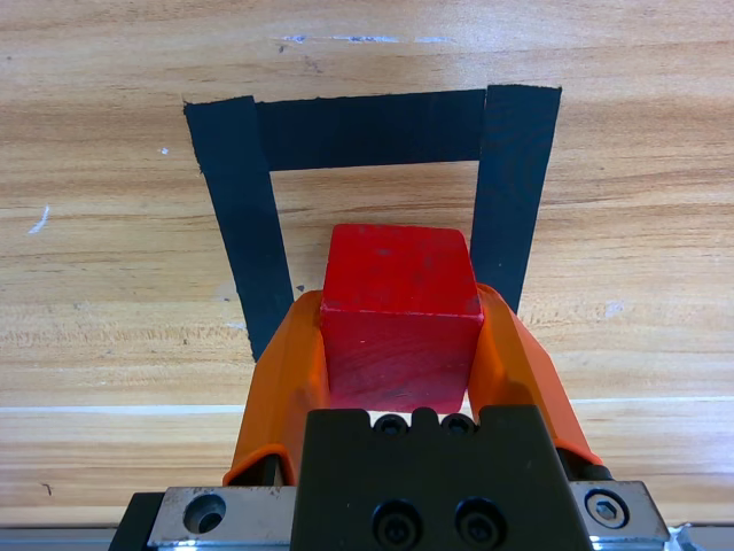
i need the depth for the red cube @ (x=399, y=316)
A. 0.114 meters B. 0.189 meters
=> A.
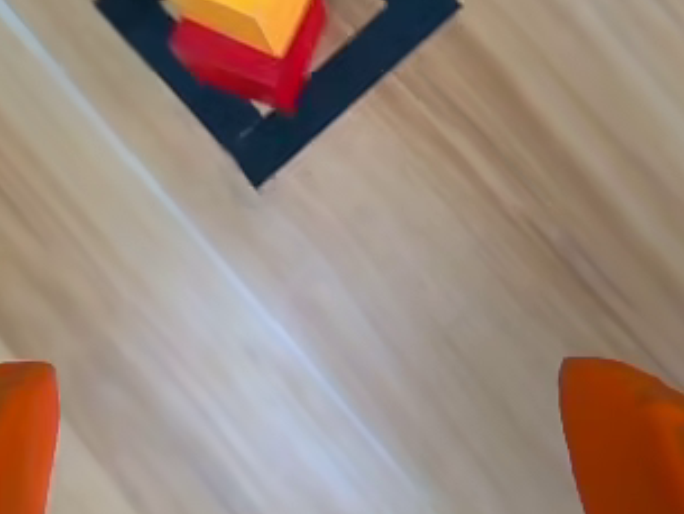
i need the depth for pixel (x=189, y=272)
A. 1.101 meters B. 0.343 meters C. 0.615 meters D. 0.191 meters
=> B.
